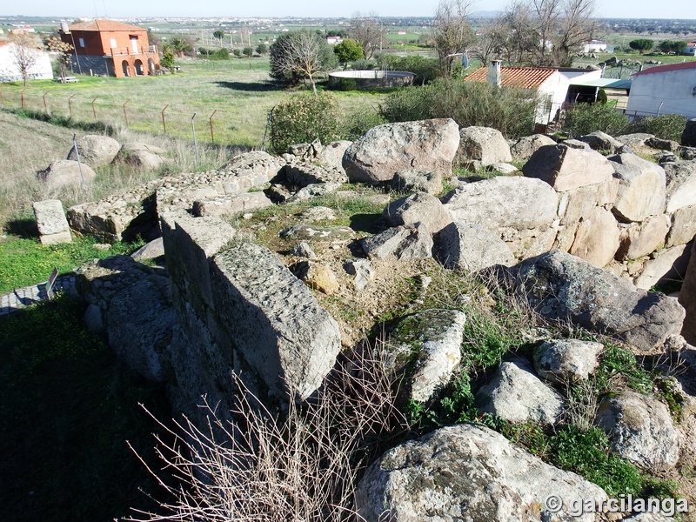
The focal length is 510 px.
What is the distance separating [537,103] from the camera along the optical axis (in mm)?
12938

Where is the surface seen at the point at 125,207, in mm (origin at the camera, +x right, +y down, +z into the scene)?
(-4352, -1048, 10047)

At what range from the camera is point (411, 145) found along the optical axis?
652 cm

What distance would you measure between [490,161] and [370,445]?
18.3 feet

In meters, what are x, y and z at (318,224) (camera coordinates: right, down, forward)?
(-0.29, -0.37, 5.11)

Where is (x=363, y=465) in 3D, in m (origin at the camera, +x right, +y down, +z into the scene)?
(0.08, 1.07, 2.69)

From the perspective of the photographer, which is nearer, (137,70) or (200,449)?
(200,449)

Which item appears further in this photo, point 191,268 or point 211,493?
point 191,268

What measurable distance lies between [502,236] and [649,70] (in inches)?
985

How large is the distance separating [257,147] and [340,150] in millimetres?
5766

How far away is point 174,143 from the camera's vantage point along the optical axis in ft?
54.7

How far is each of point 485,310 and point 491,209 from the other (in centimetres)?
204

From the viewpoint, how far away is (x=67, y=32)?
153 ft

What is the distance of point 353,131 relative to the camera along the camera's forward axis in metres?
14.0

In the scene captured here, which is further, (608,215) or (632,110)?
(632,110)

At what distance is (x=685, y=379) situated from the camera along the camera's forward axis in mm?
2984

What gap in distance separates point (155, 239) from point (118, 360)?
3583mm

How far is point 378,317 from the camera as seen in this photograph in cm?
356

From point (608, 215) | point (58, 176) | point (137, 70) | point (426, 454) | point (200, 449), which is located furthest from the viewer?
point (137, 70)

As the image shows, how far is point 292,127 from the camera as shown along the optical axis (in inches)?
515

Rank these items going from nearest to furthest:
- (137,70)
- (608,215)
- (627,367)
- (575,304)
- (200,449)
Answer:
(627,367) < (575,304) < (200,449) < (608,215) < (137,70)

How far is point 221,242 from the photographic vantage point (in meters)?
4.08

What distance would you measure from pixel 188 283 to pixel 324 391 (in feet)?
7.16
